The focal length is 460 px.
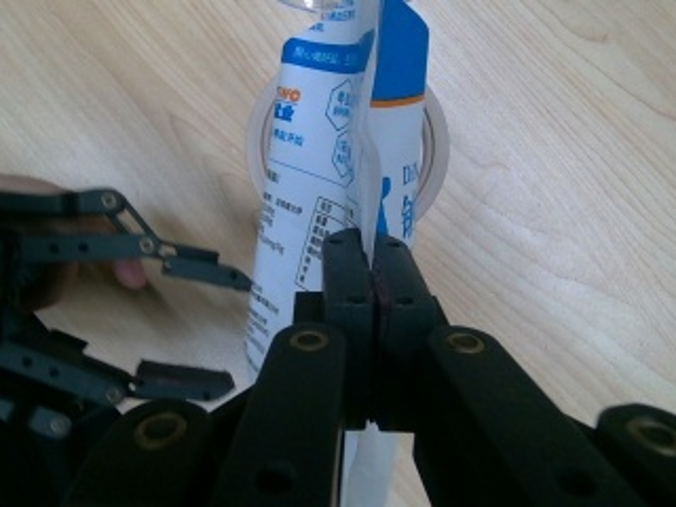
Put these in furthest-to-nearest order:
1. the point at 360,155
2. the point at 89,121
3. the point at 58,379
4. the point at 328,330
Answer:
the point at 89,121, the point at 58,379, the point at 360,155, the point at 328,330

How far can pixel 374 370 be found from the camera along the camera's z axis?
0.280 ft

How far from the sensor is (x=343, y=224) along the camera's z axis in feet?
0.445

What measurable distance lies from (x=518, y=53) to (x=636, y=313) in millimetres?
168

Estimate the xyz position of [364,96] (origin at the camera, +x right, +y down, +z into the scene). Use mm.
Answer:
(6, -39, 114)

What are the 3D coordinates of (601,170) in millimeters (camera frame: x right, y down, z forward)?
(155, -49, 274)

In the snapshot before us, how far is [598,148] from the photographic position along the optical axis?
0.900 feet

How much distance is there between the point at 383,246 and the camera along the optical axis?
11.2 cm

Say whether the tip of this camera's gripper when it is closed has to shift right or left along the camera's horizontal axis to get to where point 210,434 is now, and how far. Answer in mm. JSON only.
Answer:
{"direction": "left", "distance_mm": 21}

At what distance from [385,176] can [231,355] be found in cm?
18.1

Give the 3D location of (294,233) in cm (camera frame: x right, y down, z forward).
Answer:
(-1.3, -0.6, 14.2)

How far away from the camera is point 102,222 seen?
181 mm

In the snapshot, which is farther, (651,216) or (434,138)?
(651,216)

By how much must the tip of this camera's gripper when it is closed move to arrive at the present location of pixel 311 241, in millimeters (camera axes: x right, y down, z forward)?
(-13, -10, 28)

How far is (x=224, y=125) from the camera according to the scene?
0.270m

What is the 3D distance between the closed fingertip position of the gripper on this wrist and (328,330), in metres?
0.038

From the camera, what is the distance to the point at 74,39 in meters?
0.268

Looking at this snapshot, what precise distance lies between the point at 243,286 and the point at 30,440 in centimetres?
21.6

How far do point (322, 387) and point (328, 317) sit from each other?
0.020 metres

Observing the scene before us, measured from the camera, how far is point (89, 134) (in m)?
0.268

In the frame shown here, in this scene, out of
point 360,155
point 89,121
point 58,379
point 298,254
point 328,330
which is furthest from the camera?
point 89,121

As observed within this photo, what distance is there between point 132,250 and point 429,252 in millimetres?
164

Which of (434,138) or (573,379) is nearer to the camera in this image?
(434,138)

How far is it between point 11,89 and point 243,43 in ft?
0.468

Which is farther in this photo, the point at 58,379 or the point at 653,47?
the point at 653,47

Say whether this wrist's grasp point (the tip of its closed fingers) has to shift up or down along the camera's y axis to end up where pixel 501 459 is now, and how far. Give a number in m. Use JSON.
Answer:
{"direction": "down", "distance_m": 0.016}

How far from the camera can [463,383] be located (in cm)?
6.5
